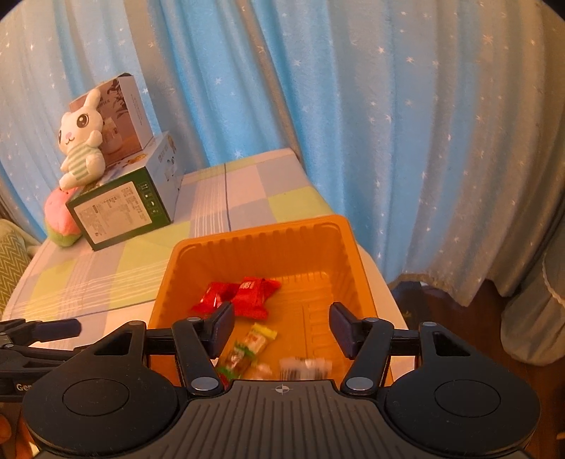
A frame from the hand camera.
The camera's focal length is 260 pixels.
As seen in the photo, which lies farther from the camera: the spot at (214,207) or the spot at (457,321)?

the spot at (457,321)

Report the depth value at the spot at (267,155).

0.632m

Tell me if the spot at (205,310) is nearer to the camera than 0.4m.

yes

